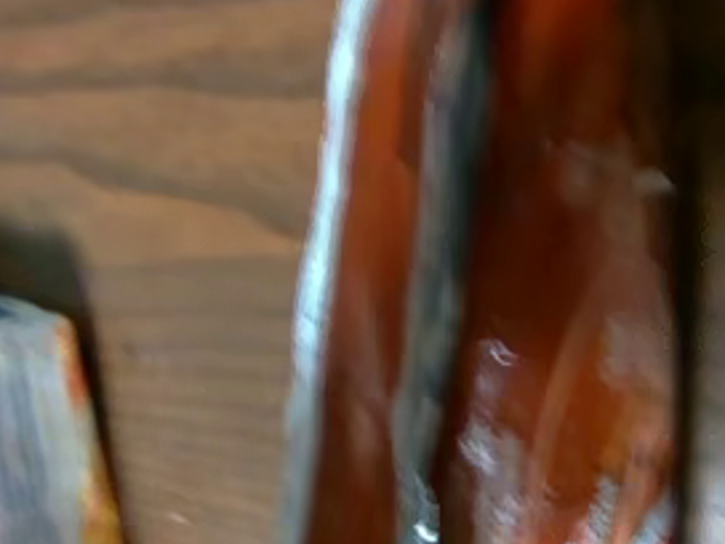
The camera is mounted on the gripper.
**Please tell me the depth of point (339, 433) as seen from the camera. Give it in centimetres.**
8.6 cm

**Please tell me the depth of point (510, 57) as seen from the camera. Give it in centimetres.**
7.3 cm

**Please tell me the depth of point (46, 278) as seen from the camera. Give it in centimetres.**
18.5 cm

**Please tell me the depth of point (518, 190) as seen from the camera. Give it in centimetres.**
7.6 cm

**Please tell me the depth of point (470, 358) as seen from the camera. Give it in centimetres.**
7.9 cm

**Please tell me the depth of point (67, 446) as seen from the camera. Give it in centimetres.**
17.8 cm

